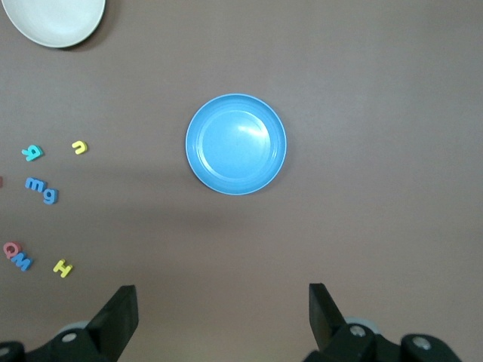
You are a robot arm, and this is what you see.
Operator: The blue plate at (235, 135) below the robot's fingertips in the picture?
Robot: No
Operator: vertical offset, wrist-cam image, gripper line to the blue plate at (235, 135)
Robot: Up by 10.4 cm
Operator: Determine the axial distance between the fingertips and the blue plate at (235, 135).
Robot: 43.6 cm
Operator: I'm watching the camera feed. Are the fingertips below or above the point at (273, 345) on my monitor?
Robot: Above
